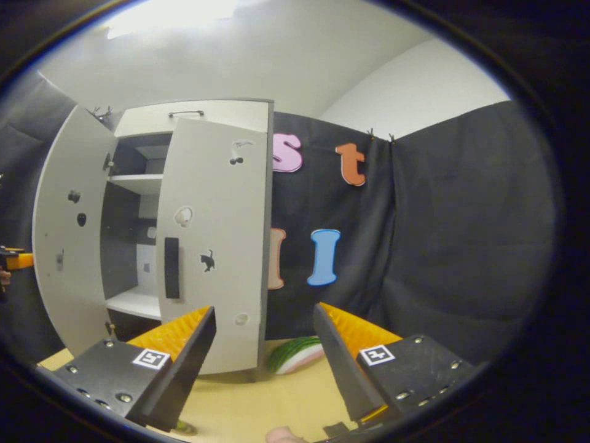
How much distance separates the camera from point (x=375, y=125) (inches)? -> Maybe 52.9 in.
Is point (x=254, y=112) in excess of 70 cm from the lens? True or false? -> False
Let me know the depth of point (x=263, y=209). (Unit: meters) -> Depth: 0.498 m.
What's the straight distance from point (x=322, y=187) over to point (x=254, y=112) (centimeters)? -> About 53.4 cm apart.
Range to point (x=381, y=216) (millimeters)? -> The camera is 1040 mm from point (x=381, y=216).
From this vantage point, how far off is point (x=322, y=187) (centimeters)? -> Looks like 94.7 cm.
